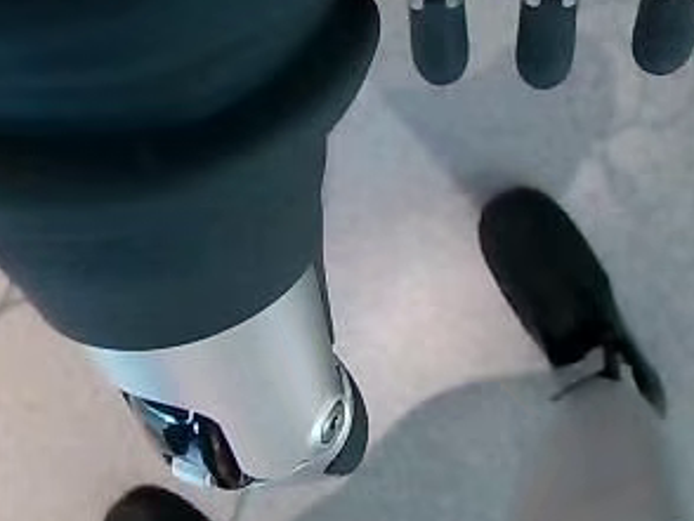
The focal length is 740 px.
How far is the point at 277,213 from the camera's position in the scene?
0.321 feet

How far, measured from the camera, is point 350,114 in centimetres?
56.5

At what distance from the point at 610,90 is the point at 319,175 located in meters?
0.461

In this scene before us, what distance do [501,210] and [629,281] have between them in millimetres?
109

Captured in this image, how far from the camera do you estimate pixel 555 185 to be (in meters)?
0.532

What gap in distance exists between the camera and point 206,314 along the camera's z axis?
11.2cm

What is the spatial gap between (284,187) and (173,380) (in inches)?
1.96

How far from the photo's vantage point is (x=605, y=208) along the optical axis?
523mm

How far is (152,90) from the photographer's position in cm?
7.4

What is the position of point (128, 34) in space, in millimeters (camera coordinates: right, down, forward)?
(-18, -19, 67)

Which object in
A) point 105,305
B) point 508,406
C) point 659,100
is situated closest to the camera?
point 105,305

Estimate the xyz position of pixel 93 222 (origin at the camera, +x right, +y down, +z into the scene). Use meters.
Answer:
(-0.027, -0.004, 0.086)

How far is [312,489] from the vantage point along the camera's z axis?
62.3cm

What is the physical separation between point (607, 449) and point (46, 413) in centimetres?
49.8

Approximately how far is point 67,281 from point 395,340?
19.39 inches

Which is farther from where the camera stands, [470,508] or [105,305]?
[470,508]

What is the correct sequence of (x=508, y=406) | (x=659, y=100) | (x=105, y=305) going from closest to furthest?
(x=105, y=305)
(x=659, y=100)
(x=508, y=406)

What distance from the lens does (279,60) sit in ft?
0.263

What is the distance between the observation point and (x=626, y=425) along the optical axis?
34.5 cm

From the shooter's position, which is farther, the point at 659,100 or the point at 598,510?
the point at 659,100

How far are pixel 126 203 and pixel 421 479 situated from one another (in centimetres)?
55.1

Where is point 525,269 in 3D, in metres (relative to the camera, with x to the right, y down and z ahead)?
(0.125, 0.007, 0.511)

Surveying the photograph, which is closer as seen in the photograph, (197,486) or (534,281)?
(534,281)
